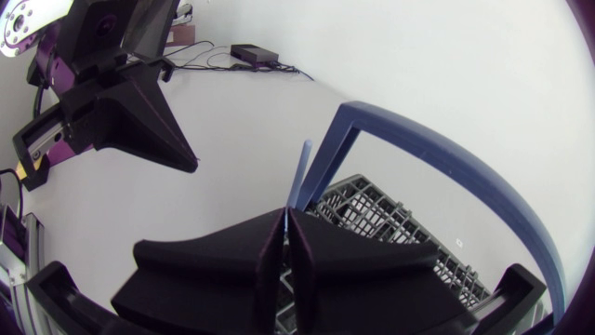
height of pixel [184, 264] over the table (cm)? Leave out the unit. 19.9
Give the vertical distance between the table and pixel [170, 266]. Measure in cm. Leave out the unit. 19.8
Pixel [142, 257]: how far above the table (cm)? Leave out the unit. 19.7
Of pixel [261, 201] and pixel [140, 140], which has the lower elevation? pixel [261, 201]
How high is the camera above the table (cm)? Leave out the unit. 24.3
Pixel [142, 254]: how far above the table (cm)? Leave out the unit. 19.8
